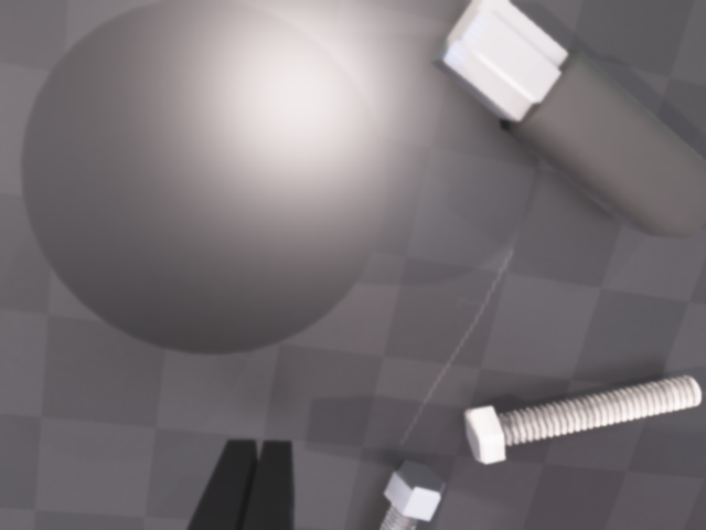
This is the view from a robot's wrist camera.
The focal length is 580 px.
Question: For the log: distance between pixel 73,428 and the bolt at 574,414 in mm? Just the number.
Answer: 90

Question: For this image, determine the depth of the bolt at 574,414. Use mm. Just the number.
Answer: 106

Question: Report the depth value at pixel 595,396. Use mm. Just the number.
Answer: 109

